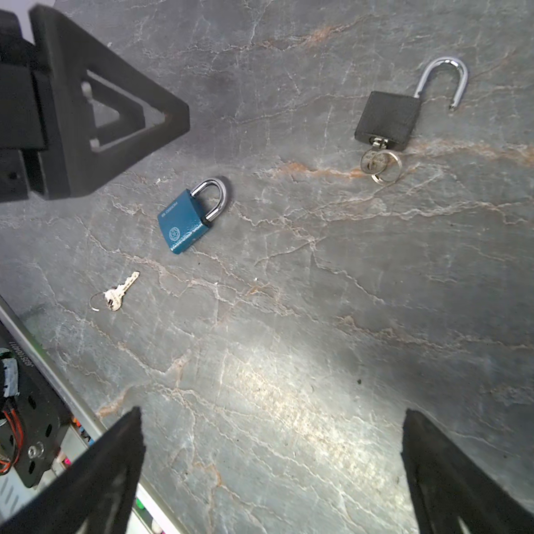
Q1. Tracing a straight line with your finger from the black padlock at pixel (390, 114) toward the locked blue padlock at pixel (183, 221), do you move left or right?
A1. left

Q2. Sweeping your eyes left to right across the picture, which one do you see second, the black padlock at pixel (390, 114) or the locked blue padlock at pixel (183, 221)?
A2. the black padlock

Q3. Suppose a haze effect is added that grows stronger toward the top of the picture; which of the locked blue padlock at pixel (183, 221) or the black padlock at pixel (390, 114) looks hazier?
A3. the black padlock

